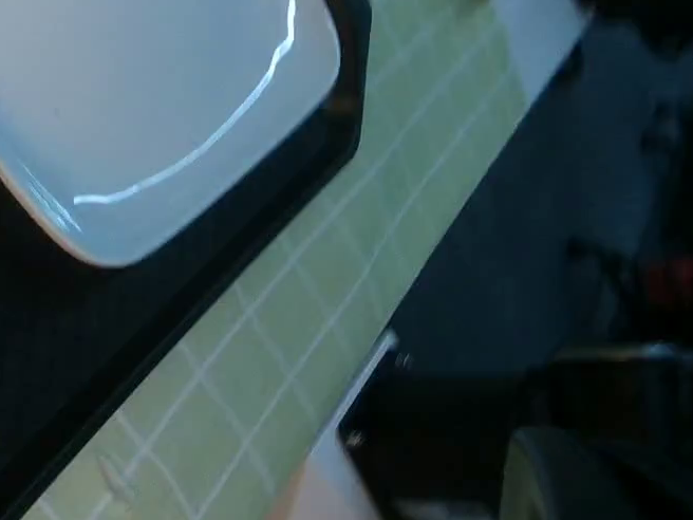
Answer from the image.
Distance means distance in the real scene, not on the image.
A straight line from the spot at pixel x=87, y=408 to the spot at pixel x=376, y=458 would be 7.9 in long.
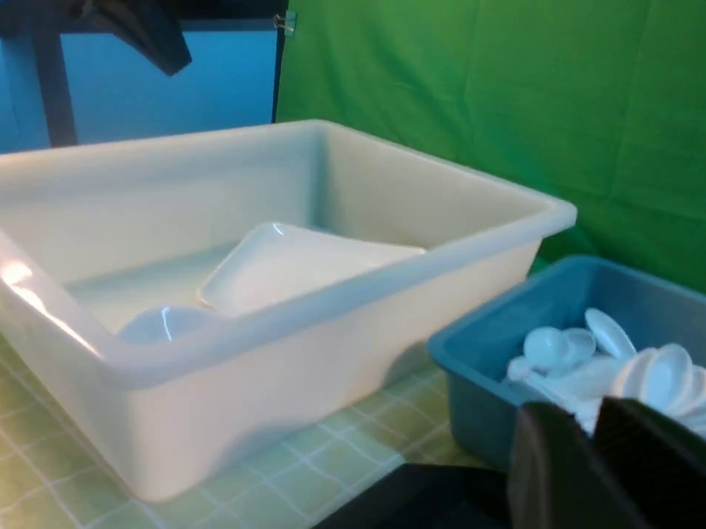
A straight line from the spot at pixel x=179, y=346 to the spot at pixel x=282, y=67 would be 27.2 in long.
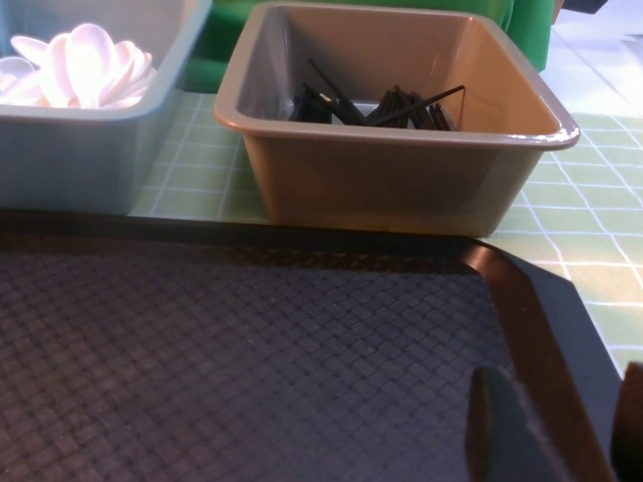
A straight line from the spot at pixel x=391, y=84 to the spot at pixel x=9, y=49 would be 14.7 in long.
